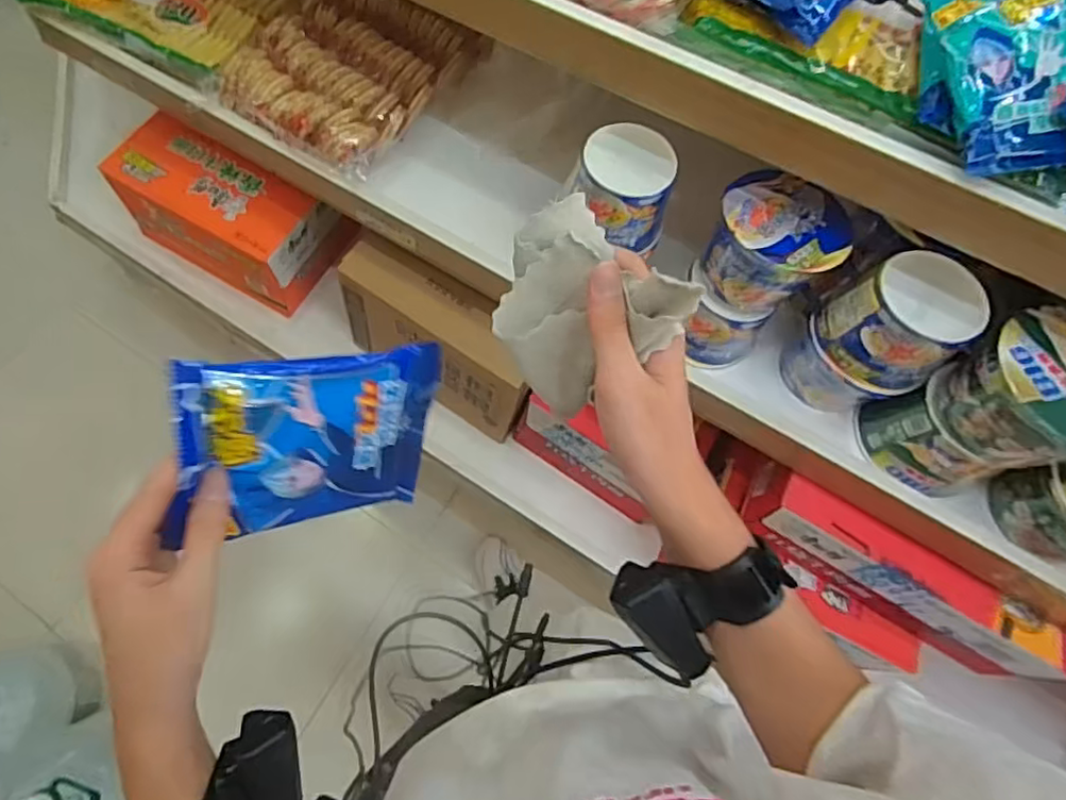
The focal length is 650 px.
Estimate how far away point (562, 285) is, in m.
0.347
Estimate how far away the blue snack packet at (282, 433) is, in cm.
41.0
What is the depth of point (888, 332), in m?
0.633
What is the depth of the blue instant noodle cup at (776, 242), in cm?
72.5
